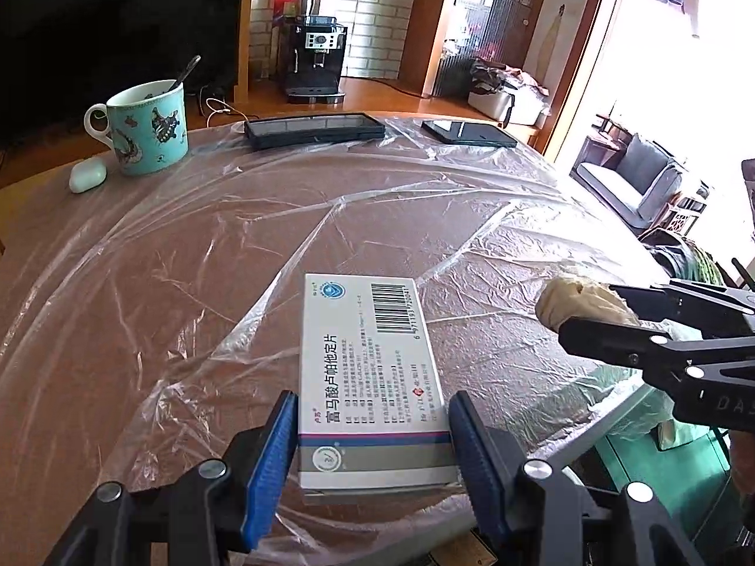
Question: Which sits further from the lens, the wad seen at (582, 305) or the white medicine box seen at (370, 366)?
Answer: the wad

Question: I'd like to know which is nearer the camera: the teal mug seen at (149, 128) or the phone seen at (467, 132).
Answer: the teal mug

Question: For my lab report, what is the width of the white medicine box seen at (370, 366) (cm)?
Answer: 4.8 centimetres

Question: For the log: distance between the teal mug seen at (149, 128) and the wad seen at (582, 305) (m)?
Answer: 0.365 metres

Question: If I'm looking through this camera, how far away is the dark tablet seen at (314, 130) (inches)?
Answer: 13.7 inches

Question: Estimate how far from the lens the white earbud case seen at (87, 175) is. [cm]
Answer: 26.0 centimetres

